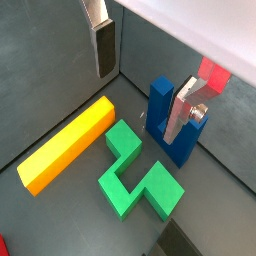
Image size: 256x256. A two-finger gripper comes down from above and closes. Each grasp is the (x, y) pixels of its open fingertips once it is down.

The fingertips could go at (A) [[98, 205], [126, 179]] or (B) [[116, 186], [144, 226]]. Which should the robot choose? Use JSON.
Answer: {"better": "A", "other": "finger_hits_object"}

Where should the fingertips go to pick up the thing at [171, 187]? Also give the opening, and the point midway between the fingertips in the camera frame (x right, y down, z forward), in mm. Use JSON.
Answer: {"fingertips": [[104, 209], [126, 184]], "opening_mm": 50, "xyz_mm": [-16, 91, 281]}

